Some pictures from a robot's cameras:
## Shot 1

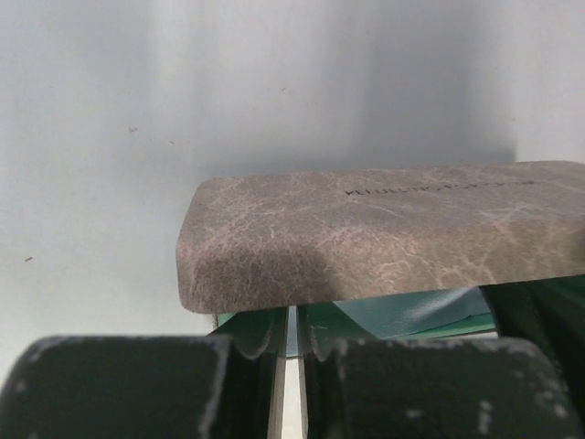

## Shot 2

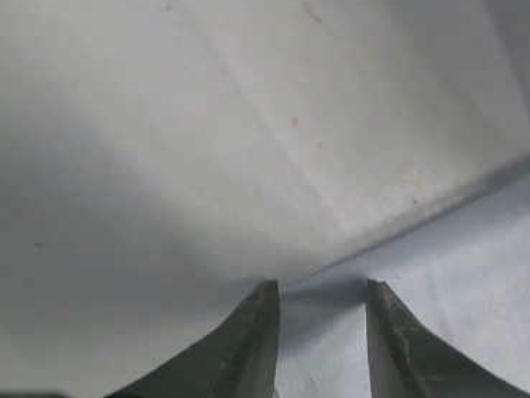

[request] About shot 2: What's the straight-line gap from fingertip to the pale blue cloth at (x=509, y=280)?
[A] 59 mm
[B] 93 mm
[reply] A
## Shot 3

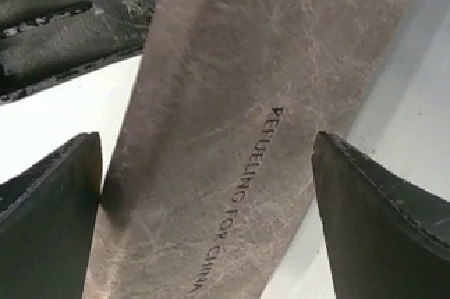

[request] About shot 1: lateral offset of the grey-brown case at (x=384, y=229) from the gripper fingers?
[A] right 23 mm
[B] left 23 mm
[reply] A
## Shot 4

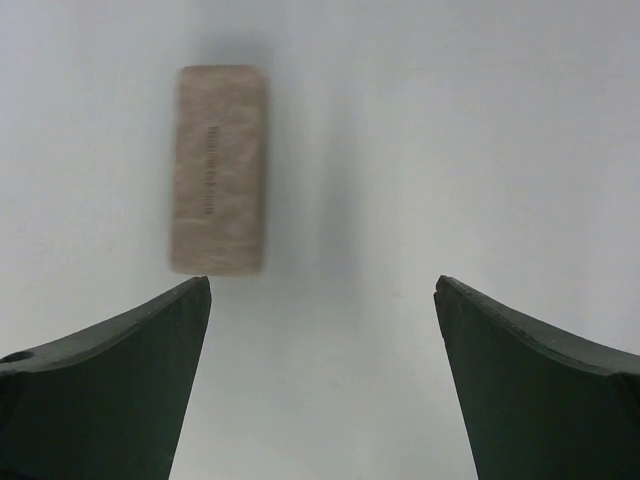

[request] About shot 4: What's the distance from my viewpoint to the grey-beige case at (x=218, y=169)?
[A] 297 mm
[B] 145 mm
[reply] A
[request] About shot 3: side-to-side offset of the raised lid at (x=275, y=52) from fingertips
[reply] Right 16 mm
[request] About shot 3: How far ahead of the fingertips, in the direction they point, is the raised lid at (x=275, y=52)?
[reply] 5 mm
